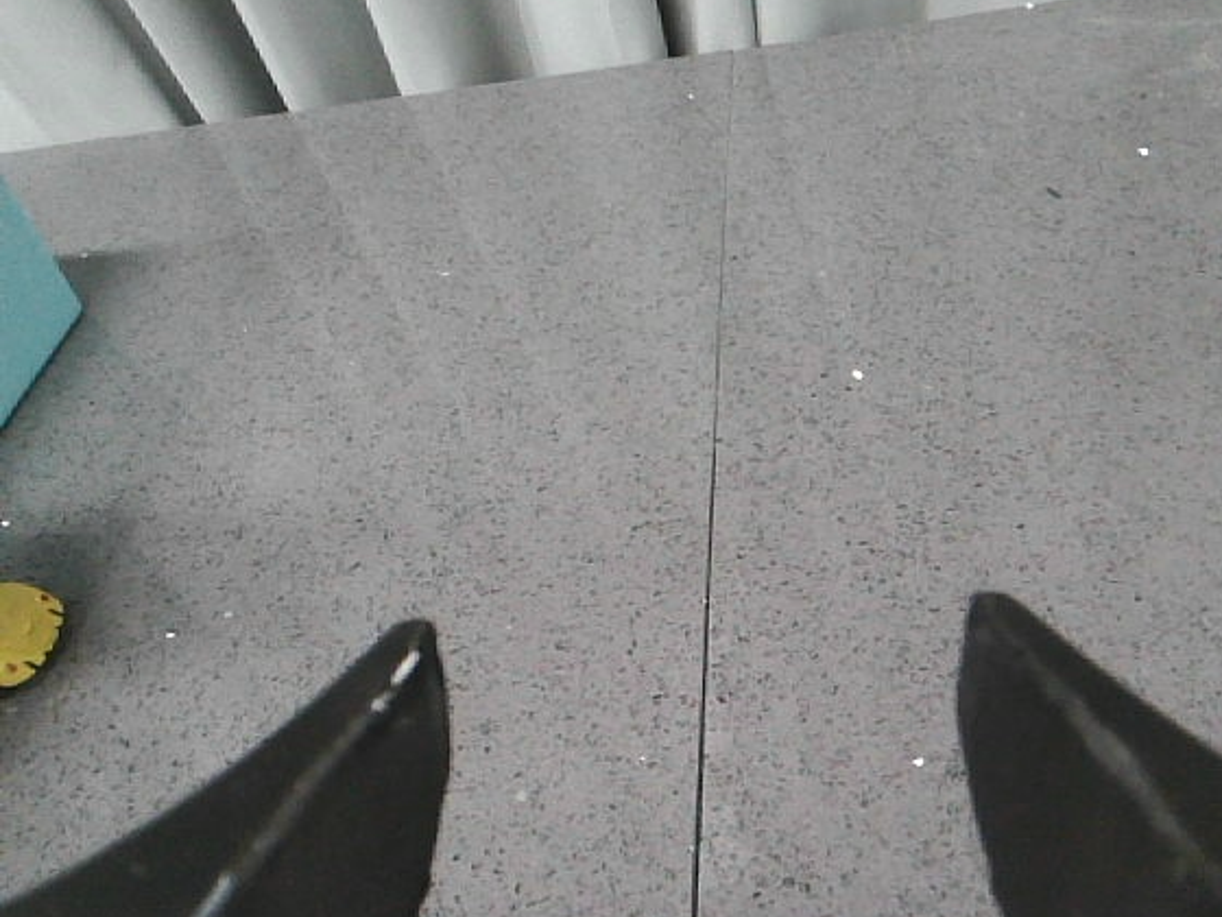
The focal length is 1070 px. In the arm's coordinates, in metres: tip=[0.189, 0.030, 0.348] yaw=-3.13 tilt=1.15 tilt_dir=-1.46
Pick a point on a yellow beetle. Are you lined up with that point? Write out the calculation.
Yellow beetle: at (31, 614)
Where the gripper would land if lowered vertically: below the image
Error right in the image: about -0.320 m
Error up in the image: about 0.185 m
Image right, in the arm's axes = (cos(yaw), sin(yaw)) = (cos(-3.13), sin(-3.13)) = (-1.000, -0.012)
Image up, in the arm's axes = (-sin(yaw), cos(yaw)) = (0.012, -1.000)
Move = error right * image right + error up * image up = -0.320 * (-1.000, -0.012) + 0.185 * (0.012, -1.000) = (0.322, -0.181) m
Target = tip + move = (0.189, 0.030) + (0.322, -0.181) = (0.511, -0.151) m
Length of the move = sqrt(0.322^2 + (-0.181)^2) = 0.369 m
Lined up (within 0.02 m)? 0.369 >= 0.02, so no
